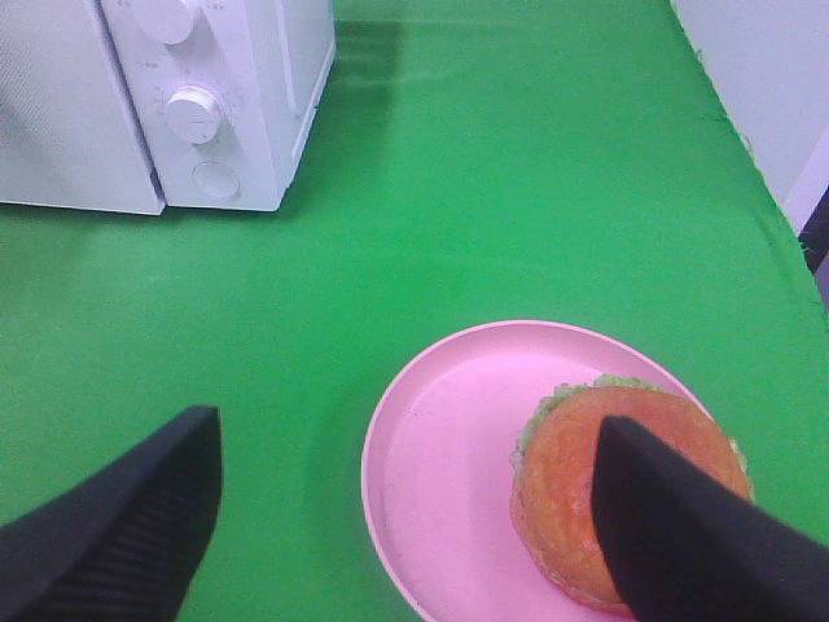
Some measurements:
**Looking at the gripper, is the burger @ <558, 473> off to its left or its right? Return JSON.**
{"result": "right"}

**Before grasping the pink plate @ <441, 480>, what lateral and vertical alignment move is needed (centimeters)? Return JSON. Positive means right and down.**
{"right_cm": 2, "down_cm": 15}

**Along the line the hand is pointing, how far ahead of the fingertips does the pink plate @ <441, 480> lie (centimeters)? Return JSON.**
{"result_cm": 20}

